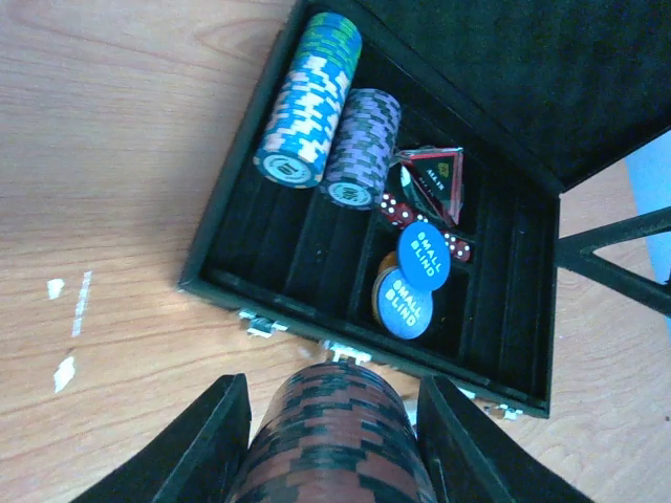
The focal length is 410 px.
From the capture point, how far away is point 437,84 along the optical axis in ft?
0.994

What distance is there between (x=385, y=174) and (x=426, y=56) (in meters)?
0.102

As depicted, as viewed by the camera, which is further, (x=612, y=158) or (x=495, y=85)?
(x=612, y=158)

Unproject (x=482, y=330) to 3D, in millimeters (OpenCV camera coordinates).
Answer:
(121, 62, 327)

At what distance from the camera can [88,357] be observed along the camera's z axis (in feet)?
0.613

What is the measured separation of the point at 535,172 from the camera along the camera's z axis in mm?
362

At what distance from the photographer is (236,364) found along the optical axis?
22.4 centimetres

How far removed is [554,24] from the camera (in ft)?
0.848

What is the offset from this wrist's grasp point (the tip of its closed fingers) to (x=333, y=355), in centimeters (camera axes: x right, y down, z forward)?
(0.1, 2.4, 14.0)

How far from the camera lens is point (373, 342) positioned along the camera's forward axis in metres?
0.233

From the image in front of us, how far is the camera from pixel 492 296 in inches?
13.27

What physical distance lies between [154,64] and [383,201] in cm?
16.0

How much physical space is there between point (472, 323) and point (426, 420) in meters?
0.259

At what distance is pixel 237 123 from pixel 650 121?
1.017 feet

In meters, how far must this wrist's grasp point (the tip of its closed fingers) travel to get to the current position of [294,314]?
0.117

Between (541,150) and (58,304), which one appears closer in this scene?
(58,304)

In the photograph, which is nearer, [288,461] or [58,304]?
[288,461]

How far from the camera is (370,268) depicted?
282 millimetres

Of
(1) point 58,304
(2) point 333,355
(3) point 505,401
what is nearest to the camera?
(1) point 58,304

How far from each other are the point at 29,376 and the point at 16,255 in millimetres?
53

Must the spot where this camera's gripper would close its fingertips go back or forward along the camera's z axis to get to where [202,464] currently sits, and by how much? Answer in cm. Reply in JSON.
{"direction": "back", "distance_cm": 3.1}

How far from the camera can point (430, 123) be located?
0.319 metres

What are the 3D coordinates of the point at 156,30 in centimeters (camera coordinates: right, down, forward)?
(-10.0, -12.8, 23.3)

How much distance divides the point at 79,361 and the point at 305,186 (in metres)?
0.147

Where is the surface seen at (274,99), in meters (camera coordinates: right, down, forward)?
(-0.033, -0.089, 0.234)

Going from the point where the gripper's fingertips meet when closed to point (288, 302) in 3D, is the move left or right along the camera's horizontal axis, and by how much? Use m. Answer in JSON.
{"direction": "left", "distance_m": 0.022}

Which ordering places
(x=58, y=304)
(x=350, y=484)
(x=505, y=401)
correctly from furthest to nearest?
(x=505, y=401) → (x=58, y=304) → (x=350, y=484)
